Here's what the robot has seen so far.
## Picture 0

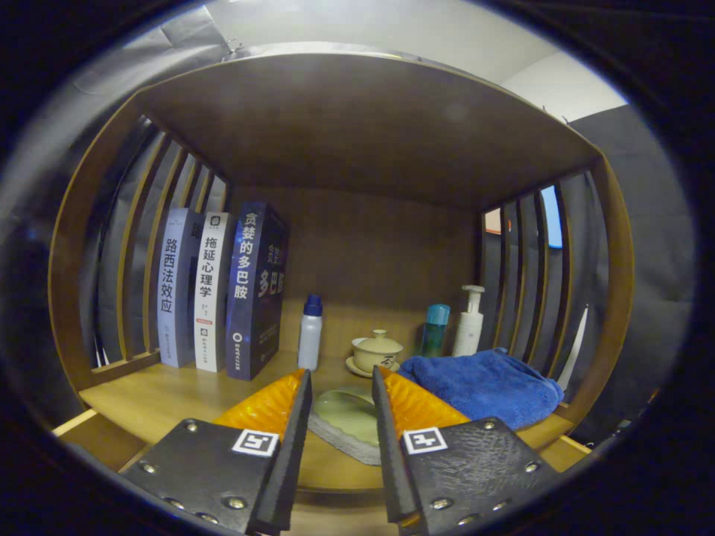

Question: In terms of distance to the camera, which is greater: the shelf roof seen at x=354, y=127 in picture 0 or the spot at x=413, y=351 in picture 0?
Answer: the spot at x=413, y=351 in picture 0

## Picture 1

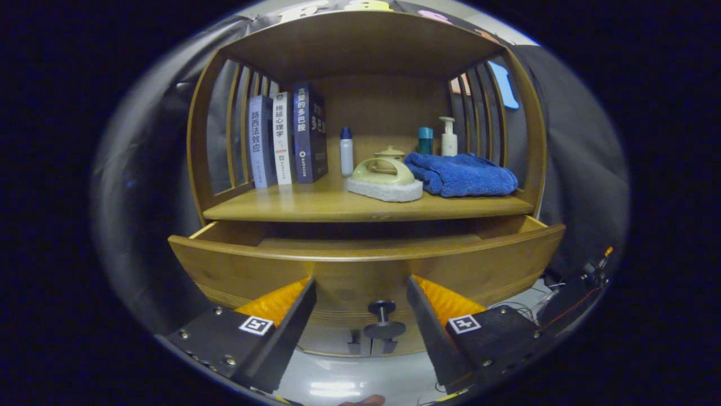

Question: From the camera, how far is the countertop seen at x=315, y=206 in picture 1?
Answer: approximately 0.237 metres

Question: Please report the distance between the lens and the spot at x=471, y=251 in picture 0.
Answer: approximately 0.485 metres

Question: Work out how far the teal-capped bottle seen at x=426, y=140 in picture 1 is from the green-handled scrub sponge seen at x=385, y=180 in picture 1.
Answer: approximately 0.262 metres

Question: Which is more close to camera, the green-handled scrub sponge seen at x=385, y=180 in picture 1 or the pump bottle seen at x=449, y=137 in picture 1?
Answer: the green-handled scrub sponge

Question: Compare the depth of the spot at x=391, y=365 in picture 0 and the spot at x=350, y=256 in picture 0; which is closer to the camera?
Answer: the spot at x=391, y=365 in picture 0

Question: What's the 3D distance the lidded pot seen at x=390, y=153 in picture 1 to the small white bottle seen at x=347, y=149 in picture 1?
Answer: approximately 0.103 metres

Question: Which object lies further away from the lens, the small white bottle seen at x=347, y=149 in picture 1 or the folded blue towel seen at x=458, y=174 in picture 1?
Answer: the small white bottle

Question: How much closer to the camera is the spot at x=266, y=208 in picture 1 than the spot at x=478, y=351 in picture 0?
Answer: 0.164 metres

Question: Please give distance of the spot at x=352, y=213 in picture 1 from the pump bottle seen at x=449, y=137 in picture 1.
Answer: approximately 0.385 metres

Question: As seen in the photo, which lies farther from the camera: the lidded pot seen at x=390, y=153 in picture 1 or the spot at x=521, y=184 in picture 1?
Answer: the lidded pot seen at x=390, y=153 in picture 1

